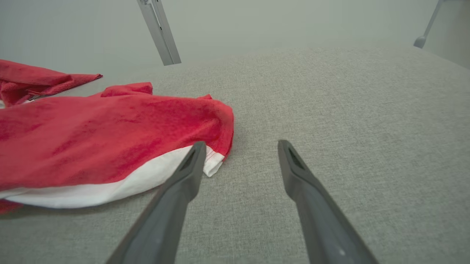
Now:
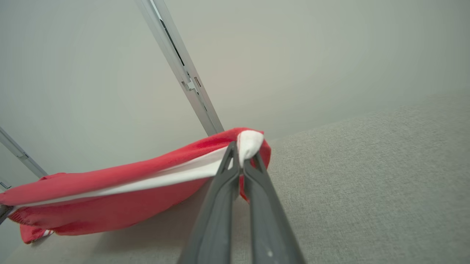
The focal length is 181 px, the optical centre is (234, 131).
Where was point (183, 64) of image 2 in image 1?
out of view
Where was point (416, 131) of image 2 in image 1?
[323, 48]
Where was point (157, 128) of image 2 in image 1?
[105, 43]
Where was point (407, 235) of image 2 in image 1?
[294, 88]
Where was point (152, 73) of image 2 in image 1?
out of view
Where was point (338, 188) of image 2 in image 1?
[262, 71]
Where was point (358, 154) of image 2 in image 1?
[282, 57]
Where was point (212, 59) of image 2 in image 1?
out of view
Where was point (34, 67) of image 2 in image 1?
out of view
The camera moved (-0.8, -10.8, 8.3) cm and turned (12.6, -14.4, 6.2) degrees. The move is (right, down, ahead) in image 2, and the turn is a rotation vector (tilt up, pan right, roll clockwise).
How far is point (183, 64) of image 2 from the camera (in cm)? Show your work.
Match in image 1: out of view, so can't triangulate
Depth ≈ 59.4 cm
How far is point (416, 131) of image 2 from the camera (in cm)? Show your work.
Match in image 1: (323, 48)
Lens distortion: too large to triangulate
Depth ≈ 23.9 cm
